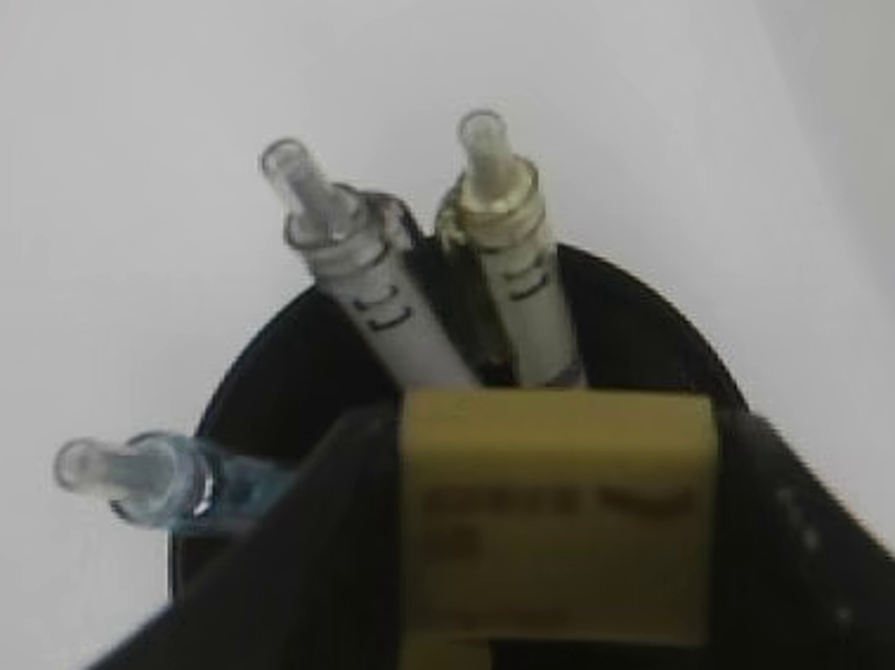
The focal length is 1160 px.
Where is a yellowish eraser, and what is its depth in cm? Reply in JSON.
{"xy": [556, 541], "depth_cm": 10.7}
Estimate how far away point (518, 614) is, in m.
0.110
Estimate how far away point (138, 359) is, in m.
0.255
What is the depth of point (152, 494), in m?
0.137
